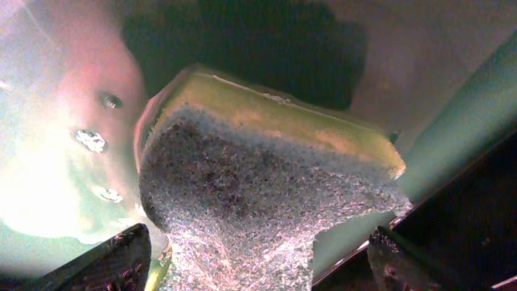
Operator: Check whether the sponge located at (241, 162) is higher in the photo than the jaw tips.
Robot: yes
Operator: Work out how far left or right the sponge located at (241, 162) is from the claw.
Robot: left by 3 mm
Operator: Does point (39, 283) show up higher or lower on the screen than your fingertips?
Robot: lower
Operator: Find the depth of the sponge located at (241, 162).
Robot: 59 mm
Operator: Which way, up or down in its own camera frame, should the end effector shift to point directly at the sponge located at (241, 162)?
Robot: up
